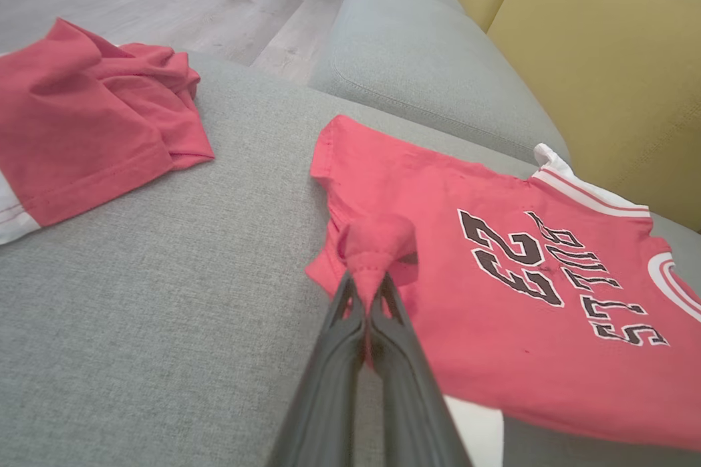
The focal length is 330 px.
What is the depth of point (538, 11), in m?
1.042
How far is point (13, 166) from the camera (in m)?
0.166
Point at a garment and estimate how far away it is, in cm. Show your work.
Location: (69, 122)
Opposite edges: (22, 48), (88, 209)
Size in pixels = sqrt((88 - 22)^2 + (209 - 48)^2) = 174 px
Real size ≈ 9.1 cm
Distance from the camera = focal length * real size / size in pixels = 330 * 9.1 / 174 = 17.3 cm
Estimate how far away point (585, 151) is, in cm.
70.8
